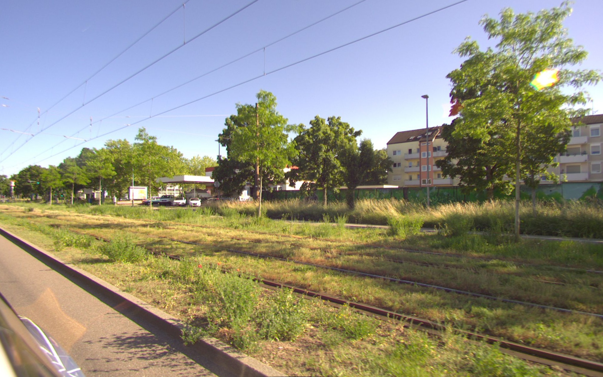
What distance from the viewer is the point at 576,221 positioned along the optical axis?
44.7 ft

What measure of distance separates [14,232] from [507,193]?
28.2m

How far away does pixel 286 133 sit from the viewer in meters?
15.1

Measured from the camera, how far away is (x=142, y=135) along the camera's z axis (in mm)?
22580

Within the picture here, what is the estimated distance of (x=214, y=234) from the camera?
41.2 feet

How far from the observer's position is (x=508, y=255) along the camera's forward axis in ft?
25.1

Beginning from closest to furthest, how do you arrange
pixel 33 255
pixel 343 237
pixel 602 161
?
pixel 33 255 < pixel 343 237 < pixel 602 161

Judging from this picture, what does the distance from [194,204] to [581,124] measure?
4926 centimetres

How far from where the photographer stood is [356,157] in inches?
814

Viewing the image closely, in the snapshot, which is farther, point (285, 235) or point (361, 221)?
point (361, 221)

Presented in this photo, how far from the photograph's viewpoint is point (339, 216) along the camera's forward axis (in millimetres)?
20262

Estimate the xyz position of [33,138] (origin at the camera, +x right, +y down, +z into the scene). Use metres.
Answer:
(-17.96, -3.25, 21.34)

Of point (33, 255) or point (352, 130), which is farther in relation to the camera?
point (352, 130)

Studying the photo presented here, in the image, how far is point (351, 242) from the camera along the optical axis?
10217 millimetres

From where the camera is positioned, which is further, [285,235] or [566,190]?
[566,190]

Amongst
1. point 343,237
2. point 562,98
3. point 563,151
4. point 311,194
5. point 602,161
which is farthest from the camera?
point 602,161

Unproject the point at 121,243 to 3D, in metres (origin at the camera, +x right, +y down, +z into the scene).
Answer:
(-5.95, 1.83, 10.61)

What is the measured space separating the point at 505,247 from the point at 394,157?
215 ft

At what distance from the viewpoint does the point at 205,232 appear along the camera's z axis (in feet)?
45.1

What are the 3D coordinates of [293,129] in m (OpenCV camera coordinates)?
(-0.15, -2.67, 14.91)

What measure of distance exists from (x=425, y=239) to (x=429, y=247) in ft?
2.94

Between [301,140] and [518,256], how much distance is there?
24526 millimetres

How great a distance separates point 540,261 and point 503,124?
3.22m
